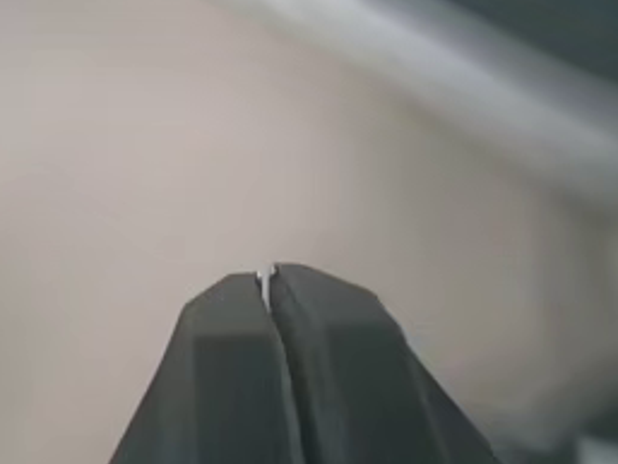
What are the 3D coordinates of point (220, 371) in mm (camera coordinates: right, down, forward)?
(-7, 10, 71)

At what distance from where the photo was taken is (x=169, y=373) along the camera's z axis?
0.072 metres

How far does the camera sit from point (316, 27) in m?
0.254

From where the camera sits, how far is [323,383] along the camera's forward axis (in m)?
0.070

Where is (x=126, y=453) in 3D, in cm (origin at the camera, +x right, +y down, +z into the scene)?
(-1.3, 1.6, 6.7)

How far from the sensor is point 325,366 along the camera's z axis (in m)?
0.071

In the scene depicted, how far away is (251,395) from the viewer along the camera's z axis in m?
0.069

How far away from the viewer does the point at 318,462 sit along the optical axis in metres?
0.064

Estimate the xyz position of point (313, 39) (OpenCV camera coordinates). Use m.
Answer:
(0.001, -0.051, 0.258)

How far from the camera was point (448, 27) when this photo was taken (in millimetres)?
243

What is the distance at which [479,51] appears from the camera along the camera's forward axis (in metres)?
0.242

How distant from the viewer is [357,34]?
24.9cm
